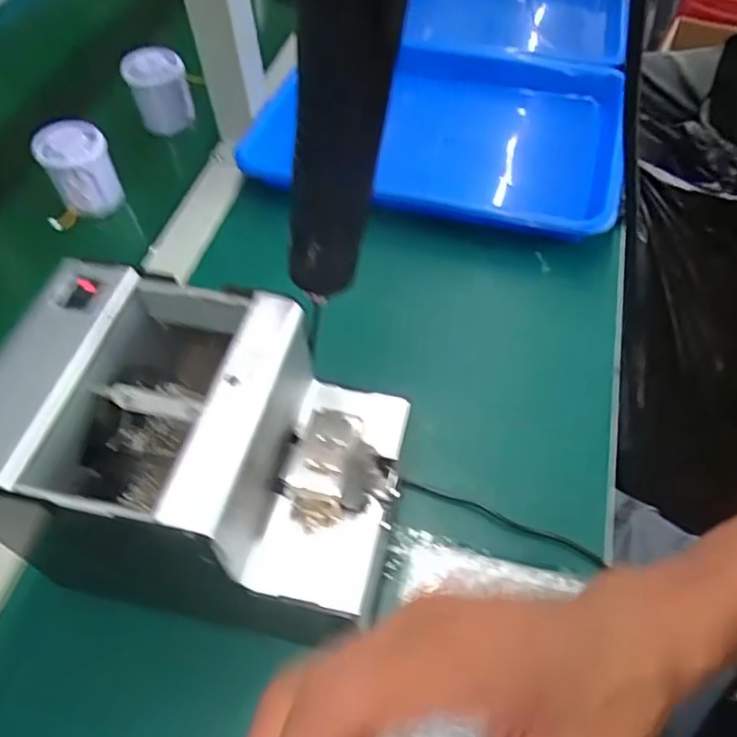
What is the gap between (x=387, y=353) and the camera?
552 mm

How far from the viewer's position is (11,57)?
3.816 ft

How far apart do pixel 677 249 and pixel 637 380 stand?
16.5 centimetres

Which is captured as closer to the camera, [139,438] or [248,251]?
[139,438]

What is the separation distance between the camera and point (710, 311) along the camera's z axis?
783 millimetres

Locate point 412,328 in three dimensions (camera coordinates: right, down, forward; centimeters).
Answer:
(4.0, -3.4, 55.1)

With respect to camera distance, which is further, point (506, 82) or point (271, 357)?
point (506, 82)

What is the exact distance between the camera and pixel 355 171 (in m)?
0.263

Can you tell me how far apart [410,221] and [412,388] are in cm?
14.8

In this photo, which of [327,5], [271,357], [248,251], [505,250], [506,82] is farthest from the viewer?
[506,82]

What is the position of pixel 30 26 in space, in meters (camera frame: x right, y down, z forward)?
(-0.579, -0.582, 1.123)

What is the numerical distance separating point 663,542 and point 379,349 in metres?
0.338

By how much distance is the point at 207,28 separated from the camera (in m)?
0.553

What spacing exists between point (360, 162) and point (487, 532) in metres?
0.229

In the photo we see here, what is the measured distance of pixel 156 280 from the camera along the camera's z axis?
1.025 ft

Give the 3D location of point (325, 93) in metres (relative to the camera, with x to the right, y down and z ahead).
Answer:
(-0.016, -0.103, 0.241)

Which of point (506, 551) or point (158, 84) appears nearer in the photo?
point (506, 551)

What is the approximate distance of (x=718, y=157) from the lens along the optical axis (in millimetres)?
841

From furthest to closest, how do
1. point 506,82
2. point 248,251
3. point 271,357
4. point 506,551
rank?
point 506,82, point 248,251, point 506,551, point 271,357

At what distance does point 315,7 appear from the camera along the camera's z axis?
0.714 feet

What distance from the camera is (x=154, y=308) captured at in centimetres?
32.2

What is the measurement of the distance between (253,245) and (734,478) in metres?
0.620

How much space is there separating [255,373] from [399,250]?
28.0 centimetres
